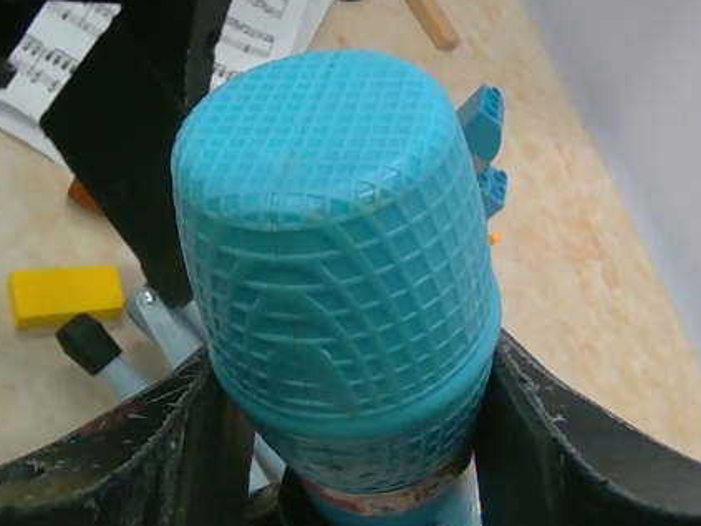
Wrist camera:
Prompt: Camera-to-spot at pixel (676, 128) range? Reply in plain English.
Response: The depth is 70.6 cm.

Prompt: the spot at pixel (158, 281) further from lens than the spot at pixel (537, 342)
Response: no

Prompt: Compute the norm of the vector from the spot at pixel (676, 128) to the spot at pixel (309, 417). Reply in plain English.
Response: I'd say 71.4 cm.

